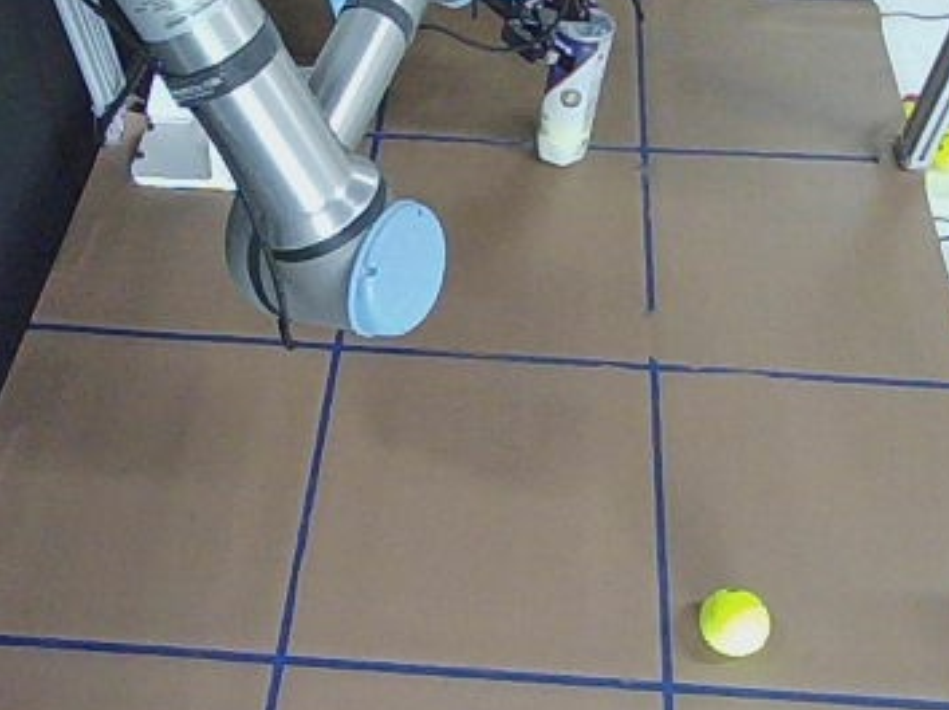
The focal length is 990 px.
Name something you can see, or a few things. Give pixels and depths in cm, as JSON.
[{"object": "clear tennis ball can", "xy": [583, 41], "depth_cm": 129.2}]
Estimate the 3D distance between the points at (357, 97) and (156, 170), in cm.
55.1
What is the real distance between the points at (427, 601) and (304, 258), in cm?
43.1
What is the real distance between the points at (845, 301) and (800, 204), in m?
0.18
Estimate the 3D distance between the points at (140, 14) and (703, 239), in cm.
88.7
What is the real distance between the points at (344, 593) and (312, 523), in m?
0.09
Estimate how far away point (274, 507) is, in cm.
112.4
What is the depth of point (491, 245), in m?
1.35
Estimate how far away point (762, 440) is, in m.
1.18
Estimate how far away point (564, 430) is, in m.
1.18
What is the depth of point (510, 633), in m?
1.04
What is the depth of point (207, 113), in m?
0.72
